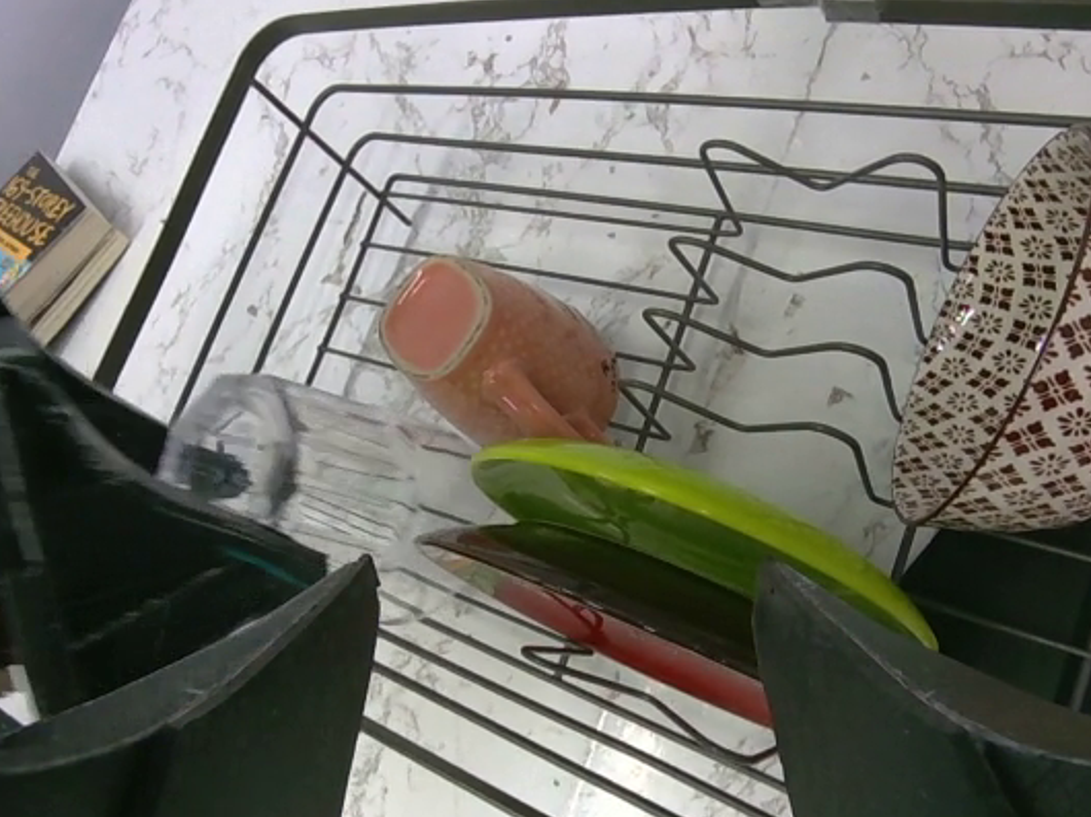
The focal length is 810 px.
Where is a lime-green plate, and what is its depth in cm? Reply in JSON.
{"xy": [676, 515], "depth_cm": 19.0}
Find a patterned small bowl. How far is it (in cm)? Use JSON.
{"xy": [1079, 350], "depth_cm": 17.6}
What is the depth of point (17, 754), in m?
0.068
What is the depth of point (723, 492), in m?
0.188
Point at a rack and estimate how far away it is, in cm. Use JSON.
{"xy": [361, 196], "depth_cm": 47.2}
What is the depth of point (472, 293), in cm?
27.2
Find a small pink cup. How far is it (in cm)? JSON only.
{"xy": [503, 357], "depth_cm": 27.6}
